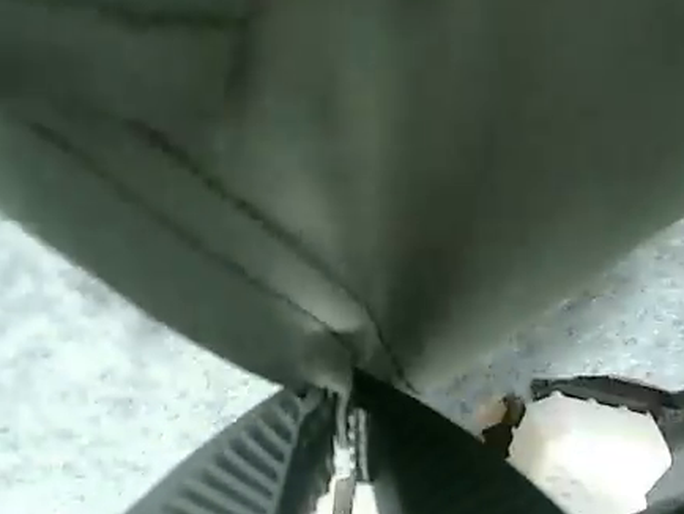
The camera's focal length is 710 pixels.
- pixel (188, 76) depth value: 4 inches
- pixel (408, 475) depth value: 4 inches
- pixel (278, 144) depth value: 4 inches
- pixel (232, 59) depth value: 4 inches
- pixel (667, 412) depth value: 9 inches
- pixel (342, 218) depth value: 5 inches
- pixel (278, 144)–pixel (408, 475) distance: 2 inches
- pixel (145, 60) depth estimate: 4 inches
